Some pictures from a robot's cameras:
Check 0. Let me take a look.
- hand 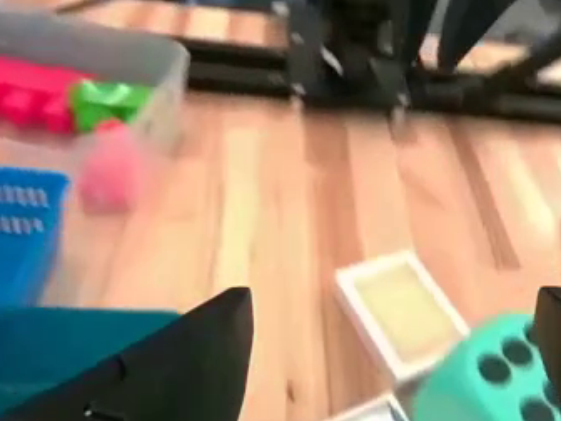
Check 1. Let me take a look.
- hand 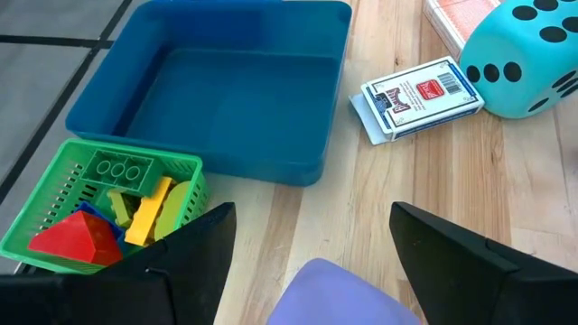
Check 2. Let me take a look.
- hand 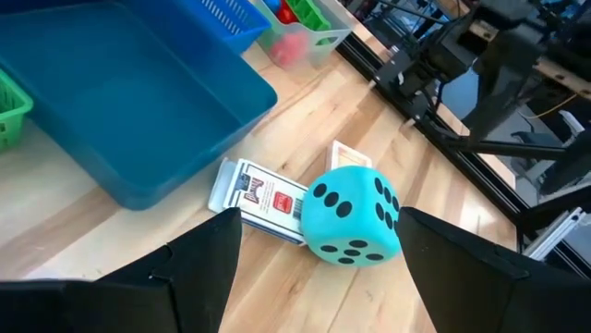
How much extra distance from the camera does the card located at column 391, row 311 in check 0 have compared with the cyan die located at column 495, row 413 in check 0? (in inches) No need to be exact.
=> 5 in
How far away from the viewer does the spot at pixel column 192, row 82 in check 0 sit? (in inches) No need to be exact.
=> 22 in
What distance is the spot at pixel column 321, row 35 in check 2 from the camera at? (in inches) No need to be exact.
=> 17 in
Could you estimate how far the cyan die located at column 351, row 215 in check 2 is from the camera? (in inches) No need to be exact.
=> 11 in
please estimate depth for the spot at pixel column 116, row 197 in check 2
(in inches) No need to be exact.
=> 10 in
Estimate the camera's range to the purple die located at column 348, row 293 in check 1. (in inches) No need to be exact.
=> 6 in
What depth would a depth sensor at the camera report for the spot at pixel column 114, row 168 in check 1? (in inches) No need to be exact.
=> 10 in
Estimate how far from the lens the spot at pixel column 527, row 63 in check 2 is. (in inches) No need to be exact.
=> 8 in
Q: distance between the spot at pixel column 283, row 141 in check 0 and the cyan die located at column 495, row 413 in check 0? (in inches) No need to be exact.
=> 13 in
